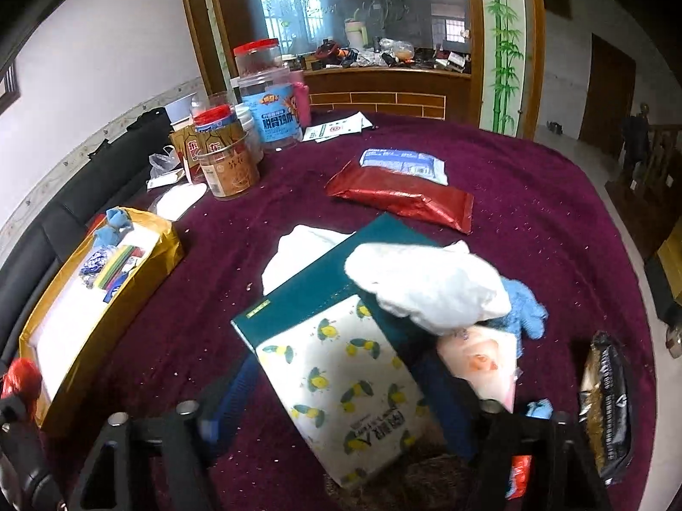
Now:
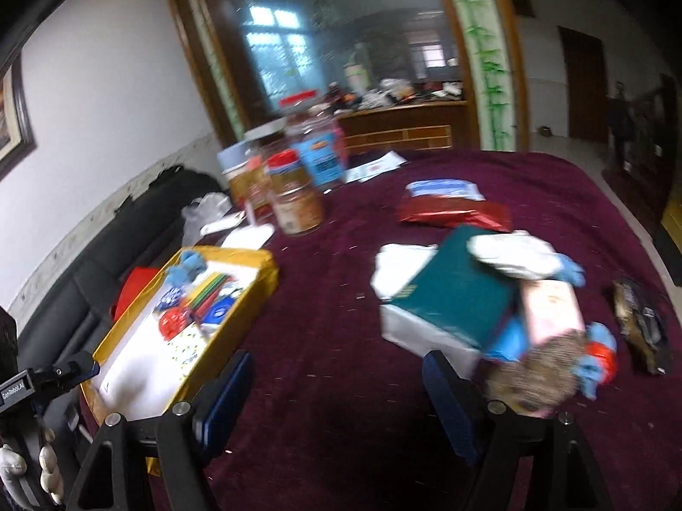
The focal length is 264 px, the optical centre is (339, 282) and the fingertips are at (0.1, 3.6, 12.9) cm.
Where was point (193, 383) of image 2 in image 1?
[82, 362]
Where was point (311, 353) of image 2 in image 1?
[179, 348]
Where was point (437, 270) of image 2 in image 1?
[303, 286]
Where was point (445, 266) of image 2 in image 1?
[314, 282]
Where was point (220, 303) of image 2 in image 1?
[118, 281]
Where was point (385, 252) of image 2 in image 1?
[290, 235]
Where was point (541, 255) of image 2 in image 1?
[464, 291]
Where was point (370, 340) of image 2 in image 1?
[234, 345]
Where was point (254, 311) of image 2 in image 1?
[150, 287]
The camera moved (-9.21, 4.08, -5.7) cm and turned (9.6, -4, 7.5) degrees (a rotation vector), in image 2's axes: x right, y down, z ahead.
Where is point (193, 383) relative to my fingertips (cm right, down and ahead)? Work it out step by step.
Match in image 1: (82, 362)
Lens distortion: too large to triangulate
Depth by eye ≈ 22.3 cm
Right of the camera ≈ -14.8 cm
Down from the camera ≈ 10.3 cm
From the fingertips = (right, down, depth) - fingertips = (-14.8, 10.3, 22.3) - (0.1, 3.6, 12.9) = (-14.9, 6.7, 9.4) cm
Between the fingers? no
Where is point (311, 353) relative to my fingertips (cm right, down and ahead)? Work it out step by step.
Match in image 1: (179, 348)
Lens distortion: too large to triangulate
Depth by eye ≈ 26.0 cm
Right of the camera ≈ -2.9 cm
Down from the camera ≈ 7.2 cm
From the fingertips = (right, down, depth) - fingertips = (-2.9, 7.2, 26.0) - (0.1, 3.6, 12.9) = (-3.0, 3.6, 13.1) cm
Between the fingers? no
